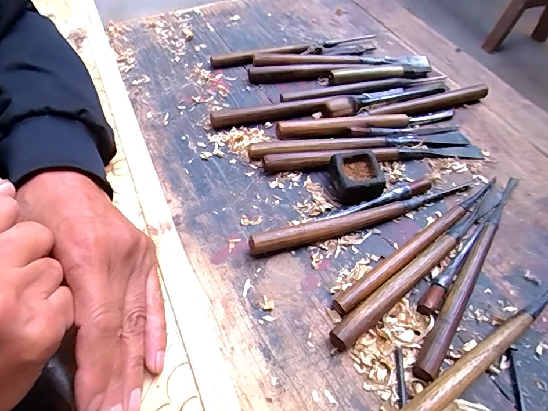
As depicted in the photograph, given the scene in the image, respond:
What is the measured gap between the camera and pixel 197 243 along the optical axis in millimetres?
339

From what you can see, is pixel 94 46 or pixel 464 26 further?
pixel 464 26

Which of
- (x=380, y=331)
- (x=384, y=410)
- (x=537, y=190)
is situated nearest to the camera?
(x=384, y=410)

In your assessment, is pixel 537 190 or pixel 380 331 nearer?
pixel 380 331

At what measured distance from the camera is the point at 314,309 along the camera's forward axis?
0.309m

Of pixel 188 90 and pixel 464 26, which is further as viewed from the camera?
pixel 464 26

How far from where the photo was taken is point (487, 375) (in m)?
0.287

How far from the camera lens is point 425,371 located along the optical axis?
27.2cm

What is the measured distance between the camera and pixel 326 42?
1.825 feet

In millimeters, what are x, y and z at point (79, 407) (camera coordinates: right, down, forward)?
(-103, 107, 194)

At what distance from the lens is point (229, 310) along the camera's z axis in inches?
11.92

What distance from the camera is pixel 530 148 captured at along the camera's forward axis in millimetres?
443

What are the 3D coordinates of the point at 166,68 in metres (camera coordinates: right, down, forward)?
(-0.146, -0.187, 0.500)

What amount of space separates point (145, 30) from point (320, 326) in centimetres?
50.0

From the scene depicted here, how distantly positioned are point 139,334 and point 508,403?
276 millimetres

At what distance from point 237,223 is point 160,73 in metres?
0.263

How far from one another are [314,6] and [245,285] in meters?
0.517

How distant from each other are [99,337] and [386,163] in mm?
329

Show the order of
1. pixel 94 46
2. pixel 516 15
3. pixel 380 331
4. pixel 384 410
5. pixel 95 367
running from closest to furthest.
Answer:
pixel 95 367 → pixel 384 410 → pixel 380 331 → pixel 94 46 → pixel 516 15

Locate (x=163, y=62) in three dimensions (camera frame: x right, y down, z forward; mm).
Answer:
(-152, -196, 507)

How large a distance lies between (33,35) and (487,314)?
48.3 cm

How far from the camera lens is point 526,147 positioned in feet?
1.458

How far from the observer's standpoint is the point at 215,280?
1.045 ft
